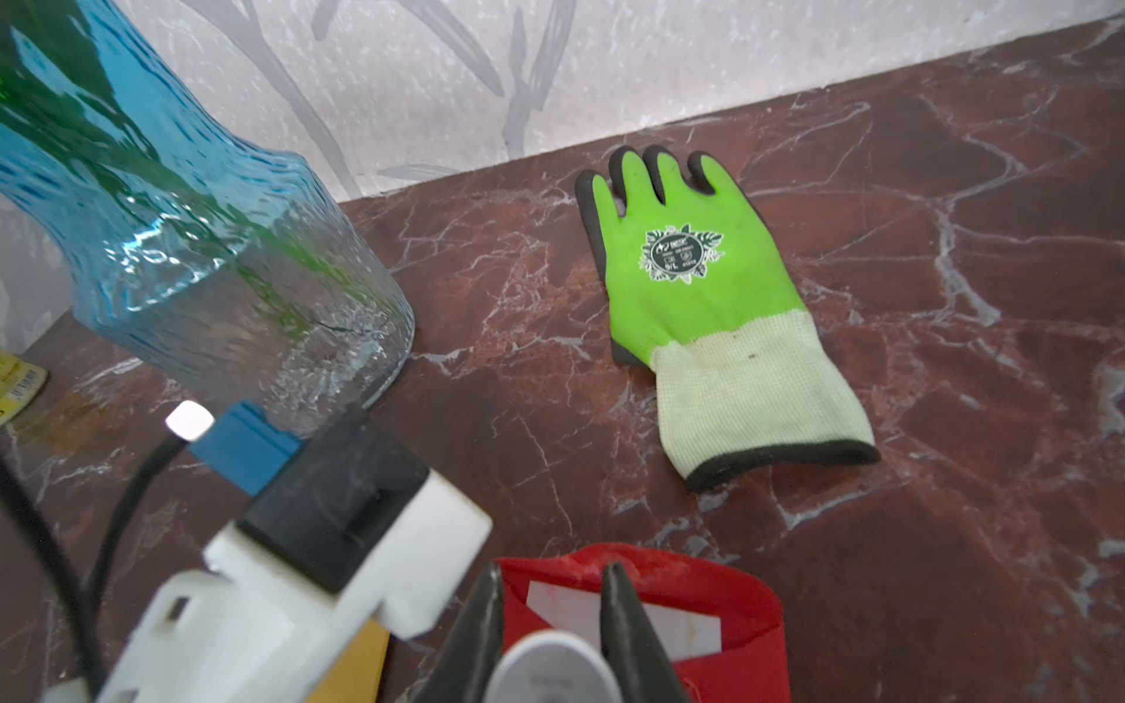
Prompt: How wide should I open the fingers to get around the green glove located at 709,313?
(1) 15.0 inches
(2) 3.4 inches
(3) 31.7 inches
(4) 7.1 inches
Response: (2)

Prompt: Given the red envelope located at 744,675 and the green glove located at 709,313, return the one farther from the camera.
(1) the green glove
(2) the red envelope
Response: (1)

